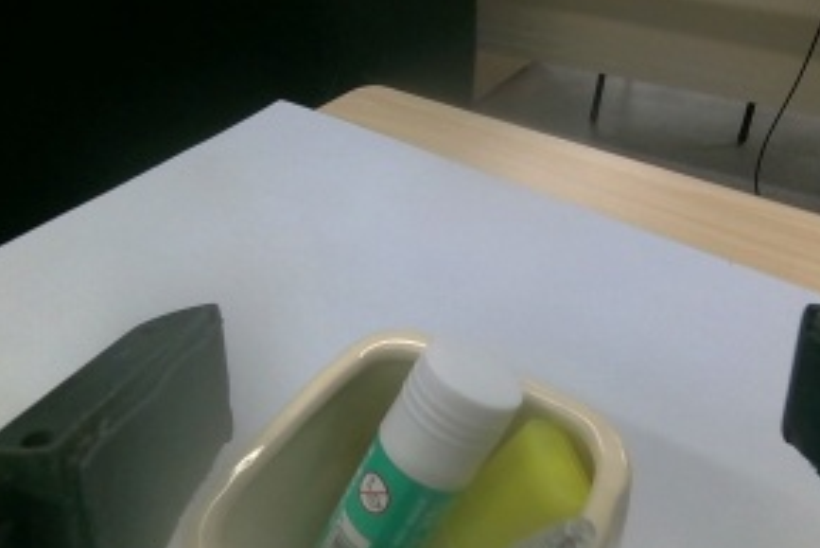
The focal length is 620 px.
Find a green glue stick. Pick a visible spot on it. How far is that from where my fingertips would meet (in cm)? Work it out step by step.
Where the fingertips would meet: pixel (498, 325), depth ≈ 11.2 cm
Green glue stick: pixel (458, 401), depth ≈ 13.3 cm
Ahead = object depth − fingertip depth = 13.3 − 11.2 = 2.1 cm
Right of the fingertips ≈ -0.7 cm
Down from the fingertips ≈ 1.8 cm
Total distance = √(ahead² + right² + down²) = √(2.1² + (-0.7)² + 1.8²) = 2.9 cm
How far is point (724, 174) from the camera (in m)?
1.566
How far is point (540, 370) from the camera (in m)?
0.293
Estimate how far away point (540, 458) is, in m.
0.140
